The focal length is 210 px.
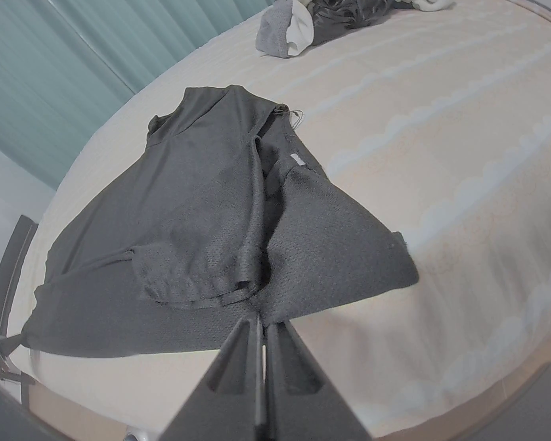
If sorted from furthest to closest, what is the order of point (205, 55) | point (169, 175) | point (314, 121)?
1. point (205, 55)
2. point (169, 175)
3. point (314, 121)

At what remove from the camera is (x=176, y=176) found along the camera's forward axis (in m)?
0.22

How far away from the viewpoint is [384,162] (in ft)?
0.45

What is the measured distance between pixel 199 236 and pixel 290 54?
325mm

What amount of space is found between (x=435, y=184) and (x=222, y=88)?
1.092 feet

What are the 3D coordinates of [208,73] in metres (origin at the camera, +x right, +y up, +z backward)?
(-0.161, 0.365, -0.422)

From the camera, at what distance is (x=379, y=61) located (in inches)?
7.74

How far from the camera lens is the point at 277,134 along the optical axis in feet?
0.60

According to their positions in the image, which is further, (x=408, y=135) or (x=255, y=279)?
(x=408, y=135)

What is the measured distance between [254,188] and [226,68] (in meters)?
0.41

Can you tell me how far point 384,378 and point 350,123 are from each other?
18.4cm

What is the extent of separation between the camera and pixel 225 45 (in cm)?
56.0

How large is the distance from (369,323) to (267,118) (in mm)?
198

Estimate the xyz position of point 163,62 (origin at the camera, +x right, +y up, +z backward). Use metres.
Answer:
(-0.814, 1.171, -1.143)

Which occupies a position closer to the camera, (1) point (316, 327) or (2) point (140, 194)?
(1) point (316, 327)

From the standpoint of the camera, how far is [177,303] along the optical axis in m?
0.14

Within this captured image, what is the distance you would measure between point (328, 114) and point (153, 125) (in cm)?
32.7

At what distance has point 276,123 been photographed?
19.5 centimetres

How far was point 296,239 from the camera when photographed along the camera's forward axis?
0.12 meters

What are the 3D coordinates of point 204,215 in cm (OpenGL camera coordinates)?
(-5.8, 0.3, -16.2)

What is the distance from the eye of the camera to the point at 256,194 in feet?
0.47

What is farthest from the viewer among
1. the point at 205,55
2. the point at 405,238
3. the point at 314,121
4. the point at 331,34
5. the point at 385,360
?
the point at 205,55

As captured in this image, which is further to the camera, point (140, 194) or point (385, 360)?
point (140, 194)
